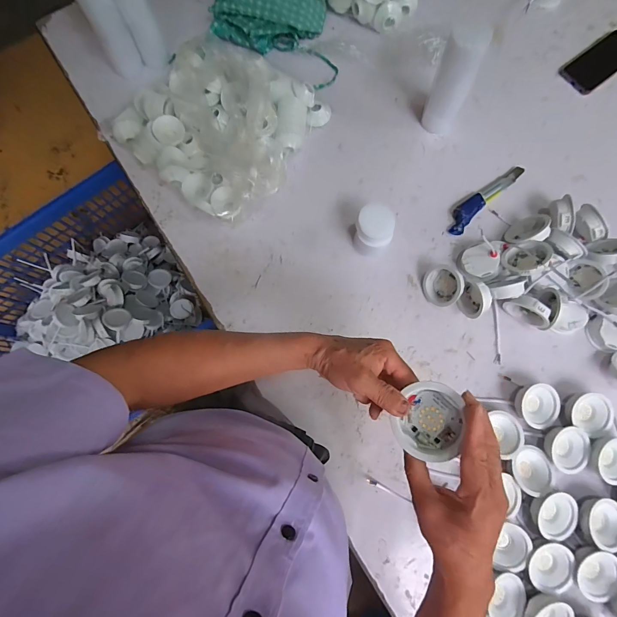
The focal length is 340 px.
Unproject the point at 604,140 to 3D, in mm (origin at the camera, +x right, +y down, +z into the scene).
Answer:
(610, -347, 695)

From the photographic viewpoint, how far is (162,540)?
0.629 feet

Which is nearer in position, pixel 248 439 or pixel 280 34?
pixel 248 439

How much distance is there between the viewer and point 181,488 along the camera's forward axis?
237mm

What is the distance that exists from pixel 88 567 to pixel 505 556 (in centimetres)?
61.3

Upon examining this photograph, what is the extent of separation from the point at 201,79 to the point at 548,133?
2.321 feet

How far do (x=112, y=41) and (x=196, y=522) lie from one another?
848mm

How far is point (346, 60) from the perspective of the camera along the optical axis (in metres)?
0.73

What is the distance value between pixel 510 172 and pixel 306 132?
1.366 ft

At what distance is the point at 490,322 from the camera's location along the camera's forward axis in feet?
2.02

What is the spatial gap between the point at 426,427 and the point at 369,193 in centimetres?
48.1

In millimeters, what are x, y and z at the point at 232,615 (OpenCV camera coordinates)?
(-42, 170, 187)

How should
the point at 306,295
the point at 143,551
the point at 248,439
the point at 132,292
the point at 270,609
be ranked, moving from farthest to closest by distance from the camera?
the point at 132,292 → the point at 306,295 → the point at 248,439 → the point at 270,609 → the point at 143,551

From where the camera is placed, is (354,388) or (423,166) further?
(423,166)

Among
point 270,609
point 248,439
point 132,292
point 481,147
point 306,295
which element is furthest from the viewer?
point 132,292

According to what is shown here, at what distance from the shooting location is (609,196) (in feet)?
2.19

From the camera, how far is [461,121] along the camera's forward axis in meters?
0.70

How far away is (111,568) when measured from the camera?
16.2 cm

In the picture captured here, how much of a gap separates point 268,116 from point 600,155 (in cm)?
67.2

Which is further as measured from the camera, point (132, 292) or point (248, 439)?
point (132, 292)

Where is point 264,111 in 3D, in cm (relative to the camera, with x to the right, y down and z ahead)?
(-8.2, -36.9, 63.4)

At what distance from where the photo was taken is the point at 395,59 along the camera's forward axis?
28.60 inches

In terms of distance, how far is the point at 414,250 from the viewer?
2.105 feet
